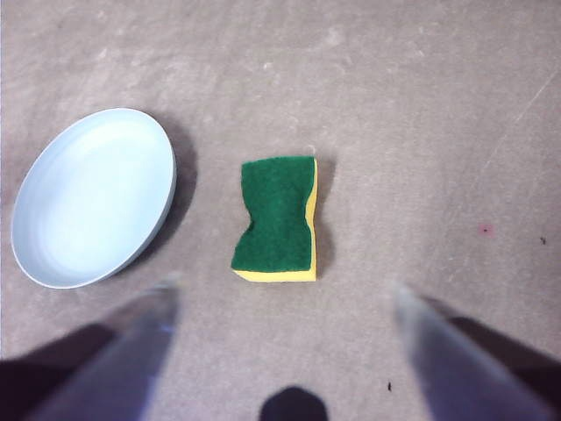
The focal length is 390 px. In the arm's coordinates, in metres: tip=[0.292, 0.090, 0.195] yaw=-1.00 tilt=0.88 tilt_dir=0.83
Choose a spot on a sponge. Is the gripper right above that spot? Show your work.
Sponge: at (275, 249)
Where the gripper would land: (359, 355)
Error right in the picture ≈ -0.054 m
Error up in the picture ≈ 0.074 m
Picture right, in the arm's axes = (cos(yaw), sin(yaw)) = (cos(-1.00), sin(-1.00)) = (0.540, -0.841)
Picture up, in the arm's axes = (-sin(yaw), cos(yaw)) = (0.841, 0.540)
Move = error right · picture right + error up · picture up = -0.054 · (0.540, -0.841) + 0.074 · (0.841, 0.540) = (0.033, 0.085) m
New position = tip + move = (0.292, 0.090) + (0.033, 0.085) = (0.325, 0.175) m
Distance to move = √(0.033² + 0.085²) = 0.091 m
Lined up (within 0.02 m)? 0.091 ≥ 0.02, so no
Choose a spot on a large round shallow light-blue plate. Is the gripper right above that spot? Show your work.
Large round shallow light-blue plate: at (96, 193)
Where the gripper would land: (359, 355)
Error right in the picture ≈ -0.270 m
Error up in the picture ≈ 0.172 m
Picture right, in the arm's axes = (cos(yaw), sin(yaw)) = (cos(-1.00), sin(-1.00)) = (0.540, -0.841)
Picture up, in the arm's axes = (-sin(yaw), cos(yaw)) = (0.841, 0.540)
Move = error right · picture right + error up · picture up = -0.270 · (0.540, -0.841) + 0.172 · (0.841, 0.540) = (-0.001, 0.320) m
New position = tip + move = (0.292, 0.090) + (-0.001, 0.320) = (0.291, 0.410) m
Distance to move = √((-0.001)² + 0.320²) = 0.320 m
Lined up (within 0.02 m)? 0.320 ≥ 0.02, so no
